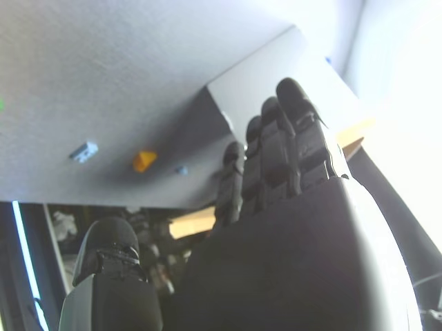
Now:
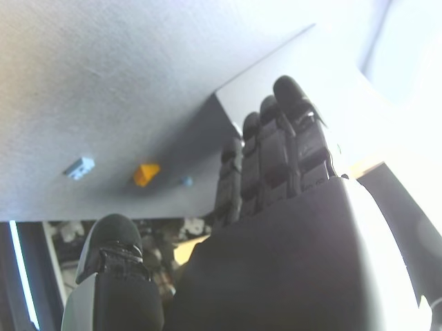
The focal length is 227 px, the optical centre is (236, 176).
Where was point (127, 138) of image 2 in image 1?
[127, 125]
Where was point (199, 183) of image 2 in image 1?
[193, 173]
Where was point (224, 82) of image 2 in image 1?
[215, 76]
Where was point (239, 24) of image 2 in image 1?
[227, 25]
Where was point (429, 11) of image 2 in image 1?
[400, 14]
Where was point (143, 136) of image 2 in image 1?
[142, 124]
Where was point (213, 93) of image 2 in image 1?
[205, 86]
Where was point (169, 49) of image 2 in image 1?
[166, 46]
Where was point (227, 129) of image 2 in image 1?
[218, 119]
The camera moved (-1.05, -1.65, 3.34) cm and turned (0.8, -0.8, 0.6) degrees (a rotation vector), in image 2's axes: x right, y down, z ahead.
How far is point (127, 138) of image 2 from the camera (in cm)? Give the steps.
Match in image 1: (127, 125)
Lens distortion: small
Without the rotation = (127, 125) rotated by (-0.8, 0.8, -0.6) degrees = (131, 130)
Shift in y = 130 - 138 = -8 px, too small to triangulate
Estimated depth ≈ 28.3 cm
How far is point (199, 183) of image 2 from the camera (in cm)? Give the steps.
Match in image 1: (193, 173)
Lens distortion: small
Without the rotation = (193, 173) rotated by (-0.8, 0.8, -0.6) degrees = (196, 177)
Shift in y = 177 - 183 = -6 px, too small to triangulate
Estimated depth ≈ 55.5 cm
